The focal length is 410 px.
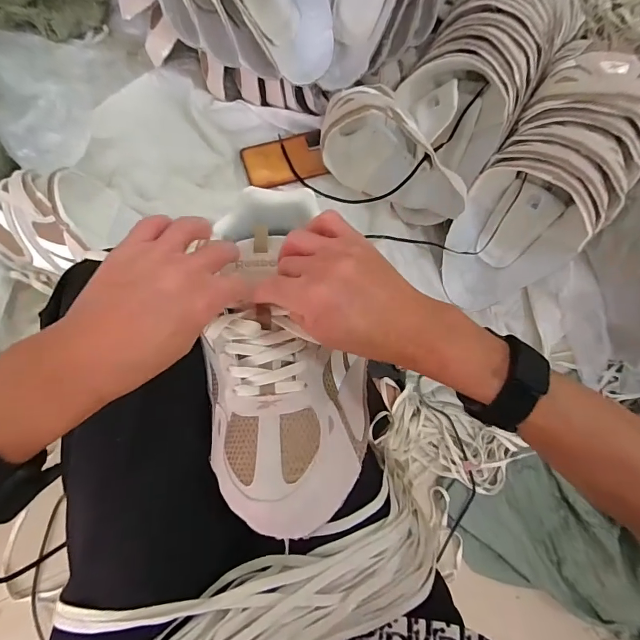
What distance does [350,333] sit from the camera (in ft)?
0.814

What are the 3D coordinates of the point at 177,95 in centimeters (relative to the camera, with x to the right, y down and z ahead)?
(-22.9, -36.0, 66.1)

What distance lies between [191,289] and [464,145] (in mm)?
616

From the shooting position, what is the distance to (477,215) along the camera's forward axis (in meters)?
0.697

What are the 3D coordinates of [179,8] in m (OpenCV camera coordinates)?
(-0.199, -0.441, 0.582)

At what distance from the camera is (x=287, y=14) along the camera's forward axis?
60.8 centimetres

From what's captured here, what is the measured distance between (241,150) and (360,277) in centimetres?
55.9

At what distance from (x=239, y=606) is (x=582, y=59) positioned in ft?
2.632

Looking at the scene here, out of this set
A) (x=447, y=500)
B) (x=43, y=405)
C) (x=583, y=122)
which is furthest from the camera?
(x=447, y=500)

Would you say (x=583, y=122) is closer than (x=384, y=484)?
No

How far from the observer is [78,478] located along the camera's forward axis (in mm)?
298

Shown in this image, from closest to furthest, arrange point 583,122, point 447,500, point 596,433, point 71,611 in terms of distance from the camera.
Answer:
point 596,433 → point 71,611 → point 583,122 → point 447,500

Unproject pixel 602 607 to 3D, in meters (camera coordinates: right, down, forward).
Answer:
(0.467, 0.474, 0.682)

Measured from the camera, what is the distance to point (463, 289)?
0.740m

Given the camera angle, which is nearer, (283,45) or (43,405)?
(43,405)

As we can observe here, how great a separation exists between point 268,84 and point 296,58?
0.072 metres

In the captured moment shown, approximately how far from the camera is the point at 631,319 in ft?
2.326

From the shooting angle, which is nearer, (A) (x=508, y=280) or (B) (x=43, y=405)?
(B) (x=43, y=405)

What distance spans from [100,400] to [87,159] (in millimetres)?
567

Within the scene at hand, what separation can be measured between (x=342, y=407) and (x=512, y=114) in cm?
55.5

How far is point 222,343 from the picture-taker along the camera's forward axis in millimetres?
309

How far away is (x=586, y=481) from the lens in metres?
0.251

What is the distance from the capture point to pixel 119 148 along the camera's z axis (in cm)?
64.8
